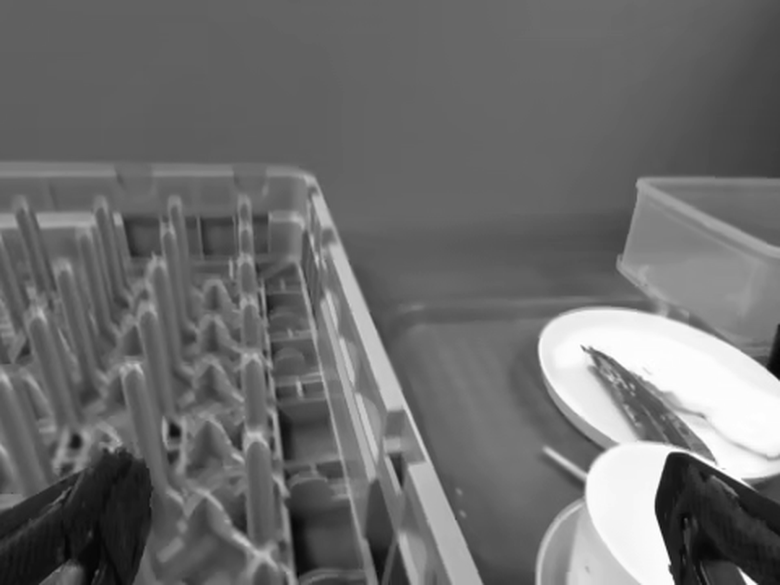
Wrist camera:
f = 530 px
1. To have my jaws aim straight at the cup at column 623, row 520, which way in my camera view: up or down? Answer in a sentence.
In the gripper's camera frame, the direction toward the cup at column 623, row 520 is down.
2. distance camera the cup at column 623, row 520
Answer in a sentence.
The estimated depth of the cup at column 623, row 520 from the camera is 211 mm.
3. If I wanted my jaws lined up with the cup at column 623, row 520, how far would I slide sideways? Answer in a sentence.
The off-center distance of the cup at column 623, row 520 from the gripper centerline is 89 mm right.
